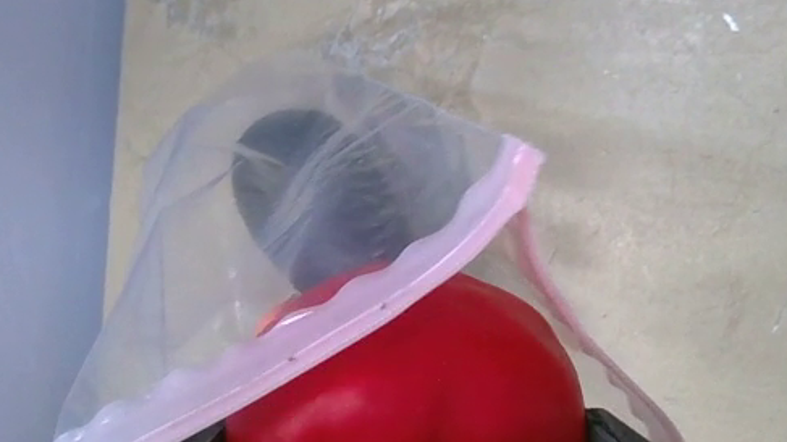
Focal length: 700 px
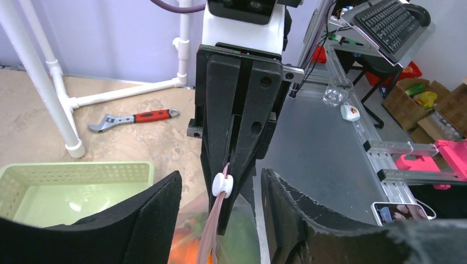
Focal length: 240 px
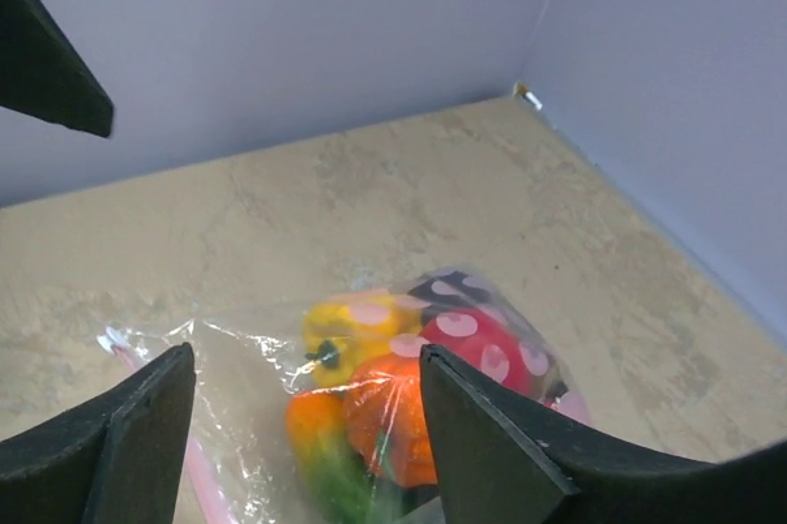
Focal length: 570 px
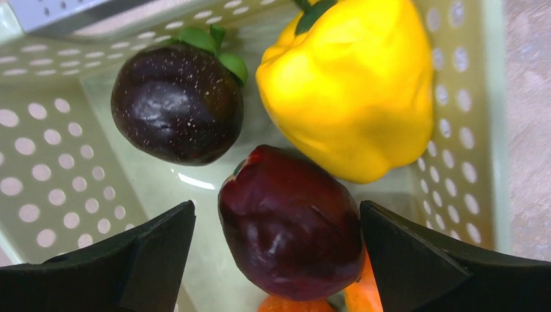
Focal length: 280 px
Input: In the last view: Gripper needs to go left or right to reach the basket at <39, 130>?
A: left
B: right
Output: A
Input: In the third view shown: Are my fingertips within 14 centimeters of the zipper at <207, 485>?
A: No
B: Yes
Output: A
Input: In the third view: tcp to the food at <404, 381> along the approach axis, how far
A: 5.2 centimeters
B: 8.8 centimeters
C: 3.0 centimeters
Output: B
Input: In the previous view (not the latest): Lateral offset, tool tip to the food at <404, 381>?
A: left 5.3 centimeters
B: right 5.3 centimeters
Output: B
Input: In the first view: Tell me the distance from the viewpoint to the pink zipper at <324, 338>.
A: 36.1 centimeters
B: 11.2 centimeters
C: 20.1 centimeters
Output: B
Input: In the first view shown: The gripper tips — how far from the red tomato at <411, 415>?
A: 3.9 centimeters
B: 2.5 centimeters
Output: A
